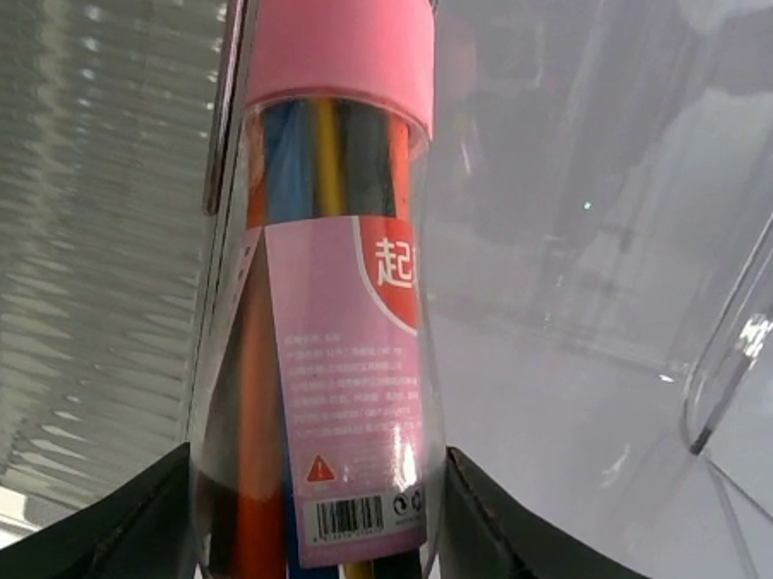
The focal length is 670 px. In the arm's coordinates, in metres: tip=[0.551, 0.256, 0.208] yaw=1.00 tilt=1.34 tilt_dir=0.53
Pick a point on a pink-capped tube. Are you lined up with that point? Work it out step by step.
Pink-capped tube: at (326, 285)
Where the gripper would land, going straight down: (57, 383)
Error right in the picture ≈ 0.025 m
Error up in the picture ≈ 0.041 m
Picture right, in the arm's axes = (cos(yaw), sin(yaw)) = (cos(1.00), sin(1.00)) = (0.540, 0.841)
Picture up, in the arm's axes = (-sin(yaw), cos(yaw)) = (-0.841, 0.540)
Move = error right * picture right + error up * picture up = 0.025 * (0.540, 0.841) + 0.041 * (-0.841, 0.540) = (-0.021, 0.043) m
Goal = tip + move = (0.551, 0.256) + (-0.021, 0.043) = (0.530, 0.299) m
Length of the move = sqrt((-0.021)^2 + 0.043^2) = 0.048 m
Lined up (within 0.02 m)? 0.048 >= 0.02, so no
